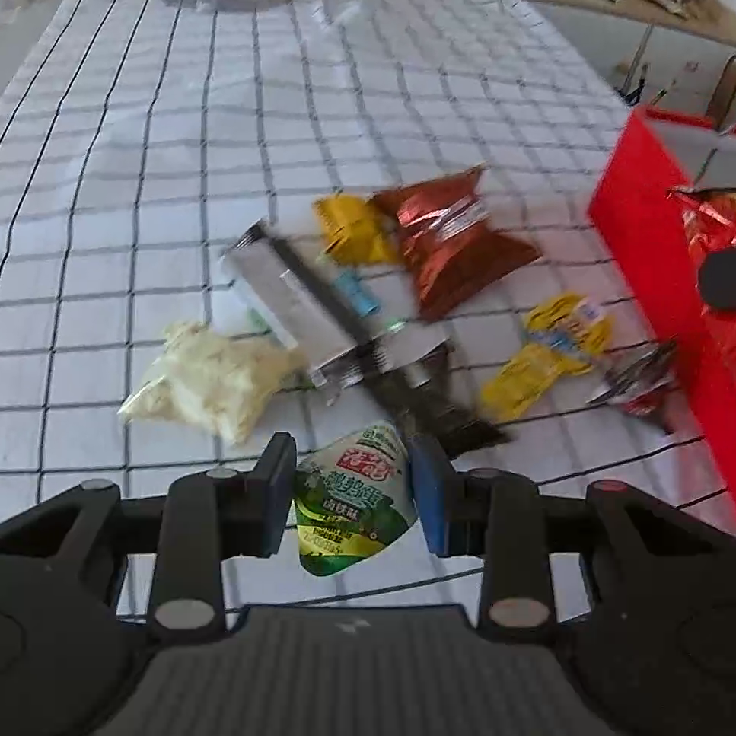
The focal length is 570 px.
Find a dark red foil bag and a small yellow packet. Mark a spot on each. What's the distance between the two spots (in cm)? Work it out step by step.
Dark red foil bag: pixel (451, 245), depth ~ 33.5 cm
Small yellow packet: pixel (351, 229), depth ~ 35.7 cm
Gap in the image plane ~ 6.1 cm
Depth gap = 35.7 - 33.5 = 2.2 cm
Straight-line distance = sqrt(gap in the image plane**2 + depth gap**2) = sqrt(6.1**2 + 2.2**2) = 6.5 cm
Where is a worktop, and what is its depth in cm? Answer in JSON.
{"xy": [130, 169], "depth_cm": 39.8}
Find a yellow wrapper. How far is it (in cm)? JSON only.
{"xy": [546, 358], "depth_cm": 32.3}
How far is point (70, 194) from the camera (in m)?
0.37
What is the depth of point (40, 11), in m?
0.60
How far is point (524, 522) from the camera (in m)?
0.08
